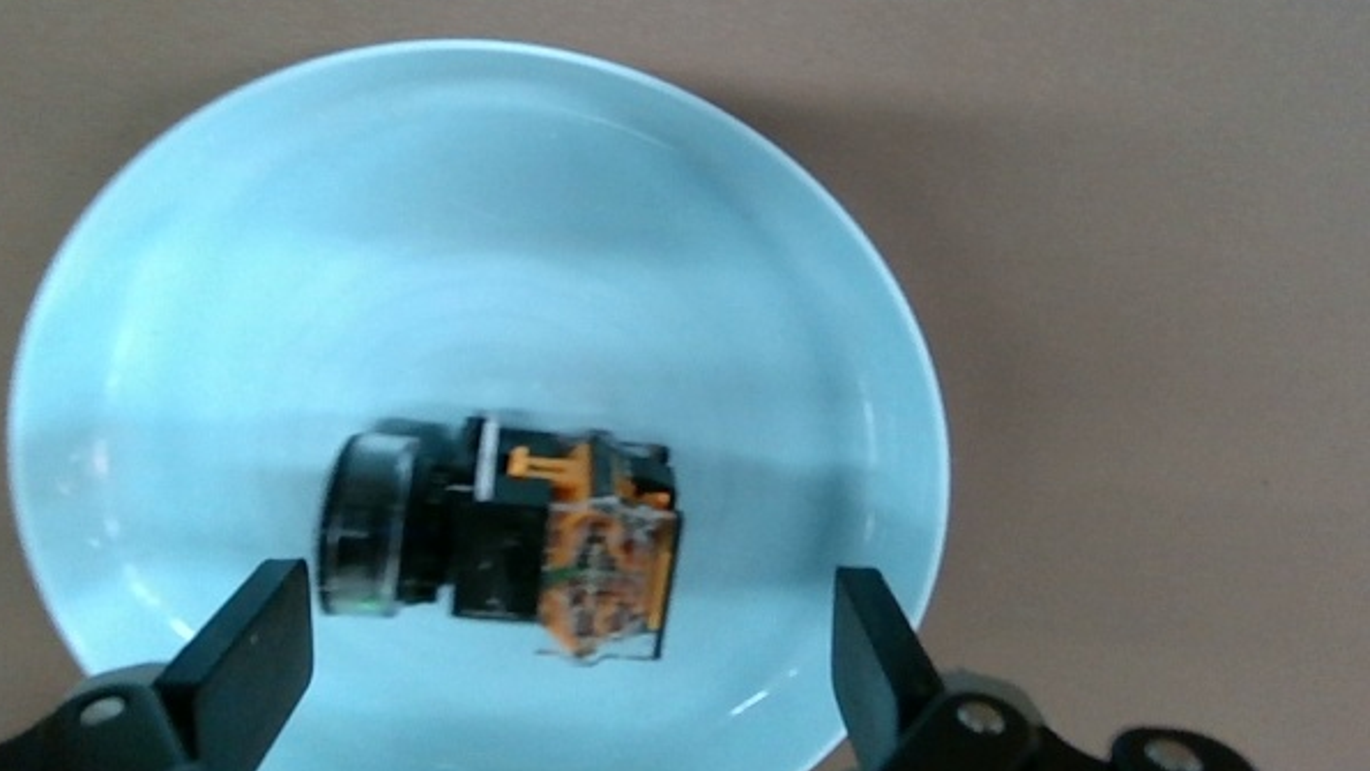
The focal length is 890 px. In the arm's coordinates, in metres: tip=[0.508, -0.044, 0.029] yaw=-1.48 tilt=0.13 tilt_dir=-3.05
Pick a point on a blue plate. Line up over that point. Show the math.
Blue plate: at (440, 231)
Spot straight below the gripper: (581, 577)
Offset right in the image ~ -0.028 m
Offset up in the image ~ 0.061 m
Image right, in the arm's axes = (cos(yaw), sin(yaw)) = (cos(-1.48), sin(-1.48)) = (0.091, -0.996)
Image up, in the arm's axes = (-sin(yaw), cos(yaw)) = (0.996, 0.091)
Move = offset right * image right + offset up * image up = -0.028 * (0.091, -0.996) + 0.061 * (0.996, 0.091) = (0.058, 0.033) m
Target = tip + move = (0.508, -0.044) + (0.058, 0.033) = (0.566, -0.011) m
Length of the move = sqrt(0.058**2 + 0.033**2) = 0.067 m
Lined up before moving (within 0.02 m)? 0.067 >= 0.02, so no
